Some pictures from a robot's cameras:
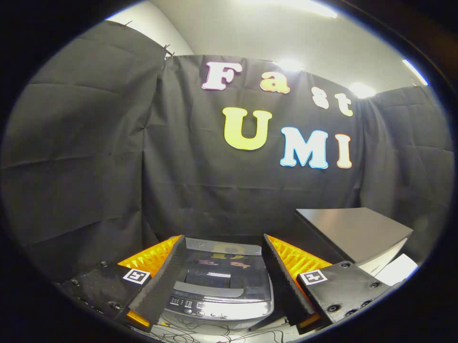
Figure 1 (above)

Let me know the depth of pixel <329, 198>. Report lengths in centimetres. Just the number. 98.6
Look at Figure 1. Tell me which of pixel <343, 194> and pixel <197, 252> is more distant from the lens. pixel <343, 194>
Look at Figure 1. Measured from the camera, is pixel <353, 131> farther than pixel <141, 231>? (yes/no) Yes.
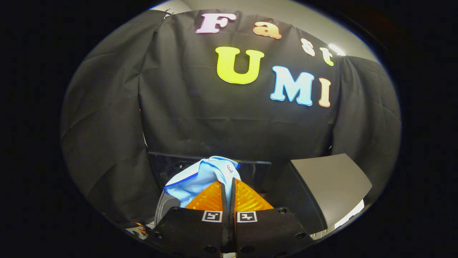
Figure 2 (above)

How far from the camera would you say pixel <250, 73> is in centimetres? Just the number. 67.8
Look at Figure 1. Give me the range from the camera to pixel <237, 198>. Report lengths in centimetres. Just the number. 98.0
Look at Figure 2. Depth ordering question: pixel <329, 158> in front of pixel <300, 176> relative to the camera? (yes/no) No.
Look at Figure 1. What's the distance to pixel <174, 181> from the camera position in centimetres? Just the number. 87.8
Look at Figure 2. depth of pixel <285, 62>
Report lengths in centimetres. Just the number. 63.2
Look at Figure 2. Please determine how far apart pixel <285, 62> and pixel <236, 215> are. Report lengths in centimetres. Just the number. 95.9
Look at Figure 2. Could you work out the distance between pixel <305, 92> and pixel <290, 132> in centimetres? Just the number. 38.7
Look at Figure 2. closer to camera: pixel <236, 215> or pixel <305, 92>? pixel <236, 215>
